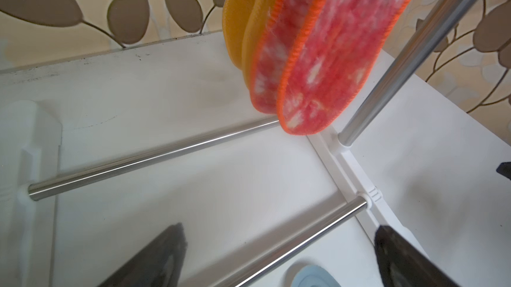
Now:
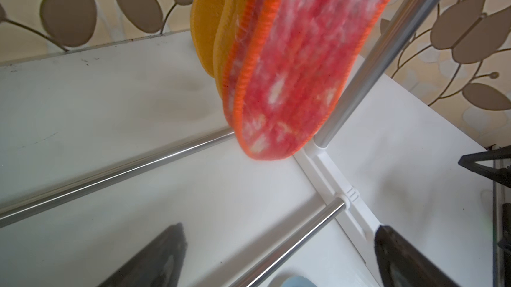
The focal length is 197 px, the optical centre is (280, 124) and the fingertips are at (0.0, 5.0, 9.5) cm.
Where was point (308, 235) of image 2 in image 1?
[324, 229]
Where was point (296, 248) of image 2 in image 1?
[311, 241]
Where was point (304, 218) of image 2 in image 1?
[324, 213]
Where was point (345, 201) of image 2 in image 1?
[366, 201]
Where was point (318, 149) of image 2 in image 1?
[342, 147]
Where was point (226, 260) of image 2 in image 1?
[249, 241]
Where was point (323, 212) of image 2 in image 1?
[343, 209]
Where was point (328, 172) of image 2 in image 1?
[351, 171]
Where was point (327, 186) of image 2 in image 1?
[349, 185]
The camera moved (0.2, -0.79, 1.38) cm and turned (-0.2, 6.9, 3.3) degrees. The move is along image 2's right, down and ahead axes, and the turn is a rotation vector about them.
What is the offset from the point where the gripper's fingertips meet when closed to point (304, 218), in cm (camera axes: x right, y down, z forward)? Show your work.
Match in image 1: (324, 213)
Lens distortion: small
Without the rotation = (324, 213) rotated by (0.2, -6.9, -3.3) degrees = (304, 208)
Disparity in y = 208 - 218 = -10 px
Pixels from centre = 208 - 124 = 84 px
Depth = (focal length * move down - pixels from centre * move ahead) / disparity = (197 * (-0.79) - 84 * 1.38) / (-10) = (-155.63 - 115.92) / (-10) = -271.55 / (-10) = 27.2 cm
Right of the camera: about 3.3 cm
Down from the camera: about 12.2 cm
Offset = (right, down, depth) - fingertips = (3.3, 12.2, 27.2) - (0.0, 5.0, 9.5) = (3.3, 7.2, 17.7) cm
Between the fingers? no
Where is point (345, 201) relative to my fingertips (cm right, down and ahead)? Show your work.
Match in image 1: (366, 201)
Lens distortion: small
Without the rotation = (366, 201) rotated by (0.2, -6.9, -3.3) degrees = (343, 193)
Disparity in y = 193 - 201 = -8 px, too small to triangulate
Depth by eye: about 26.7 cm
Right of the camera: about 8.7 cm
Down from the camera: about 9.9 cm
Offset = (right, down, depth) - fingertips = (8.7, 9.9, 26.7) - (0.0, 5.0, 9.5) = (8.7, 4.9, 17.2) cm
Between the fingers? no
